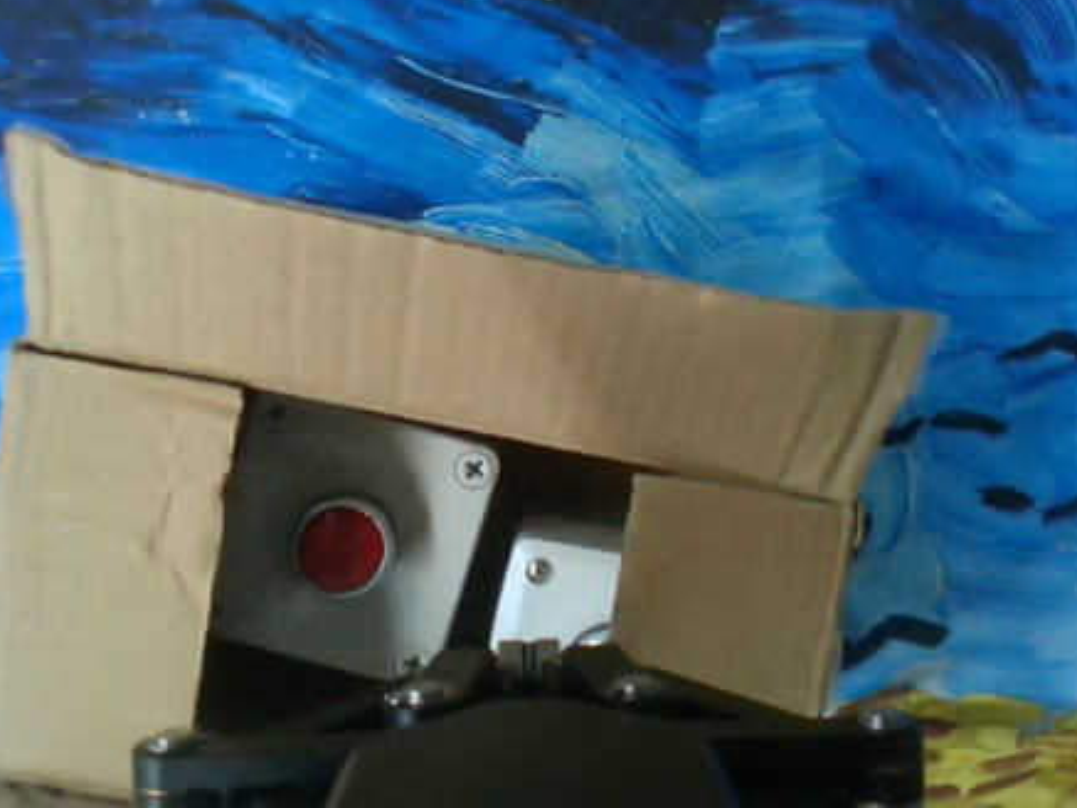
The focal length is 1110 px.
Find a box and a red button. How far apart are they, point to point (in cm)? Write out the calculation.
Box: pixel (210, 294), depth ≈ 25.3 cm
Red button: pixel (341, 540), depth ≈ 31.3 cm
Offset in the image plane ≈ 6.8 cm
Depth offset = 31.3 - 25.3 = 6.0 cm
Total distance = √(offset in the image plane² + depth offset²) = √(6.8² + 6.0²) = 9.1 cm
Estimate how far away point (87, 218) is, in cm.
24.7
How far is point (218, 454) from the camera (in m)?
0.267
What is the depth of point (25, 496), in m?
0.267
